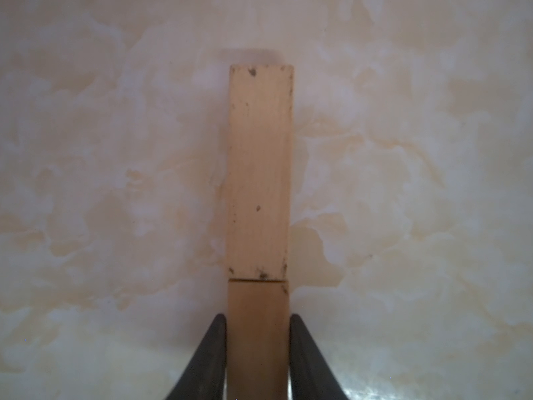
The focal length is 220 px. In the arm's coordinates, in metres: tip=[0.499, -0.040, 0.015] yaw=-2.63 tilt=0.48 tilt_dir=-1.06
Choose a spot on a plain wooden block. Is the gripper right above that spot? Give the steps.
Plain wooden block: pixel (258, 346)
Spot straight below the gripper: (258, 325)
Error right in the image ≈ 0.000 m
Error up in the image ≈ 0.001 m
Image right, in the arm's axes = (cos(yaw), sin(yaw)) = (cos(-2.63), sin(-2.63)) = (-0.872, -0.490)
Image up, in the arm's axes = (-sin(yaw), cos(yaw)) = (0.490, -0.872)
Move = error right · image right + error up · image up = 0.000 · (-0.872, -0.490) + 0.001 · (0.490, -0.872) = (0.000, -0.001) m
New position = tip + move = (0.499, -0.040) + (0.000, -0.001) = (0.499, -0.041) m
Distance to move = √(0.000² + (-0.001)²) = 0.001 m
Lined up (within 0.02 m)? 0.001 < 0.02, so yes
